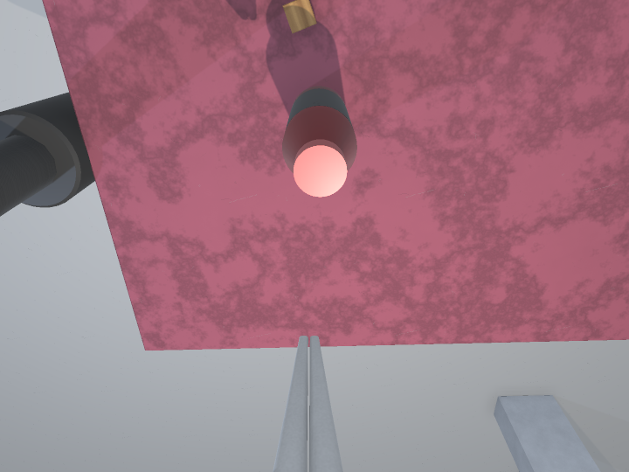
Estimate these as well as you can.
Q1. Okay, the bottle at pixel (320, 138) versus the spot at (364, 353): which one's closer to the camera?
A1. the bottle at pixel (320, 138)

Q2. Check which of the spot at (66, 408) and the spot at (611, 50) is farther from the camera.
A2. the spot at (66, 408)

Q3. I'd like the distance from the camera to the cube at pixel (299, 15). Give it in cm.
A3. 31.4 cm

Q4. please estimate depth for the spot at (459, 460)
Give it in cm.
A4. 175.1 cm

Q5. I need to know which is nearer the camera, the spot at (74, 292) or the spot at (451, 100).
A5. the spot at (451, 100)

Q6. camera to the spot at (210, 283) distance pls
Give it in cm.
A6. 45.2 cm

